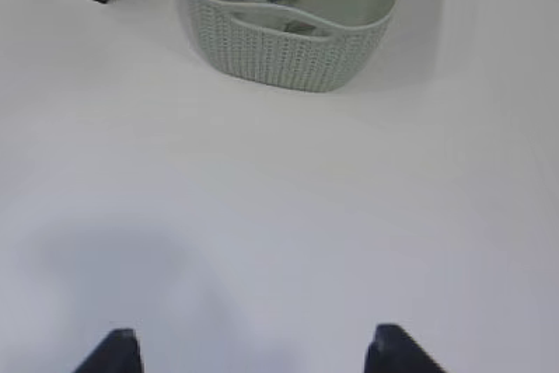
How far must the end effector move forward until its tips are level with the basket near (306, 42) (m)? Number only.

0.358

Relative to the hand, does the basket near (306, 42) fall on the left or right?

right

